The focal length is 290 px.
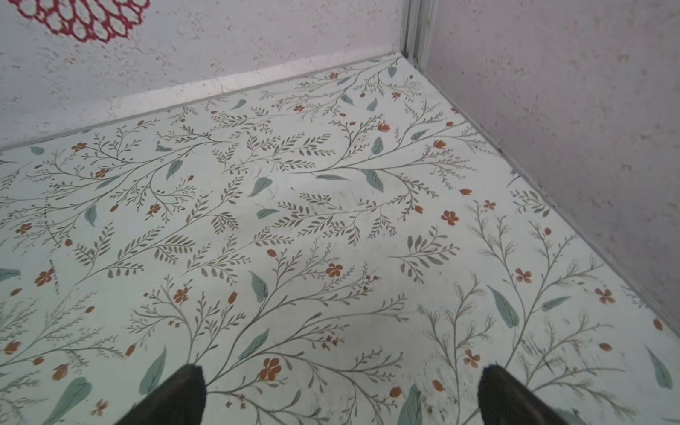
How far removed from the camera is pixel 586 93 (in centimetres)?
28.8

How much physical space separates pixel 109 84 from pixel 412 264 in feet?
1.646

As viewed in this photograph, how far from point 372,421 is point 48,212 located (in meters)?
0.398

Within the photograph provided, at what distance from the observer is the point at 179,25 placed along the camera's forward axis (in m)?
0.416

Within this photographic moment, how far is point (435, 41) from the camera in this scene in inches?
19.34

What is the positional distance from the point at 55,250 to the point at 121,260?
7.8 centimetres

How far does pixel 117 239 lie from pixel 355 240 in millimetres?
247

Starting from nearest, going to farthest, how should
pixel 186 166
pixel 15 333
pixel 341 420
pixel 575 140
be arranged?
1. pixel 341 420
2. pixel 15 333
3. pixel 575 140
4. pixel 186 166

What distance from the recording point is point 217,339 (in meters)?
0.233

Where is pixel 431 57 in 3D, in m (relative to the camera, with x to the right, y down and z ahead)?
(0.163, -0.257, 0.510)

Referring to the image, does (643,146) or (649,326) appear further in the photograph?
(643,146)

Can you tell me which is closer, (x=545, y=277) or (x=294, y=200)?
(x=545, y=277)

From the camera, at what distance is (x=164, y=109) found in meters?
0.468

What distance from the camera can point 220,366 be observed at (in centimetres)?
22.1

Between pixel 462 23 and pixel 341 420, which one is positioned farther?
pixel 462 23

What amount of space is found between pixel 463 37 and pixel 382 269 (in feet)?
1.199

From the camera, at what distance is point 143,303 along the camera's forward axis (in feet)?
0.837

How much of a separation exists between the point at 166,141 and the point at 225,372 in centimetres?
30.4

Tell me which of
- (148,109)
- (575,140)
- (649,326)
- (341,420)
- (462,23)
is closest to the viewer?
(341,420)

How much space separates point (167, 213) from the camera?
1.035 feet

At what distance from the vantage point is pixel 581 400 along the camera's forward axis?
19.3 cm

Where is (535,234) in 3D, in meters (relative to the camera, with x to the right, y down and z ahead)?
(0.188, 0.020, 0.271)

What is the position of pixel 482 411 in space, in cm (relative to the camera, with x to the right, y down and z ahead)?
(4.7, 6.2, 9.2)
